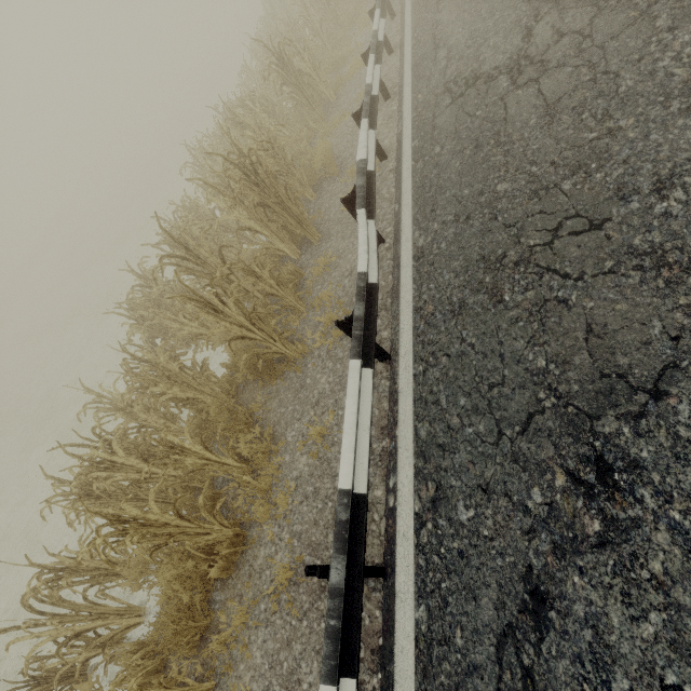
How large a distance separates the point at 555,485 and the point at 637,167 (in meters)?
2.75

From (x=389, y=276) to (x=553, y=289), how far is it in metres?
2.02

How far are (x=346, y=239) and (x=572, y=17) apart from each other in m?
3.92

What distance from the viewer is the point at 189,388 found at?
499 cm

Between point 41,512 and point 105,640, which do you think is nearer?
point 105,640

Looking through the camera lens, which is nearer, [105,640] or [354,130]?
[105,640]

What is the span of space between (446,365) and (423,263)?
1.40m

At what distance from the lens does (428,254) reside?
13.4ft

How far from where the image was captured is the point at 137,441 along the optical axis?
5.33 m

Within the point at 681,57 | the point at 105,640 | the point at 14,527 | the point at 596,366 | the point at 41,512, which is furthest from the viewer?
the point at 14,527

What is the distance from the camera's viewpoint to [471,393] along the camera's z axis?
2.98 metres

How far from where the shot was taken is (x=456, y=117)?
4.96 meters

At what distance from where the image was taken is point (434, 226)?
423 cm

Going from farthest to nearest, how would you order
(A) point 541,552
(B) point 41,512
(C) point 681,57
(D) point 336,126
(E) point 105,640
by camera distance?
(D) point 336,126 → (B) point 41,512 → (E) point 105,640 → (C) point 681,57 → (A) point 541,552

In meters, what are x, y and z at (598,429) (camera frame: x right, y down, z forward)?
(1.69, 0.56, 2.31)

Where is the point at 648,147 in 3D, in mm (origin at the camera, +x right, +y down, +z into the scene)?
(2604, -1704, 2971)

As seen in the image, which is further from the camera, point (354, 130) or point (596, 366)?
point (354, 130)

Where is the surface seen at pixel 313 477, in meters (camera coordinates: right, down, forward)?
(-0.35, 1.46, 3.82)

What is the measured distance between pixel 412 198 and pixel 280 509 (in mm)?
4283

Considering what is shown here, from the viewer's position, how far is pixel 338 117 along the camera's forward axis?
25.6 ft

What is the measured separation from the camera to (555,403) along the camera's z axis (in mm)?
2541

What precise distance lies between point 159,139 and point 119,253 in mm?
22987
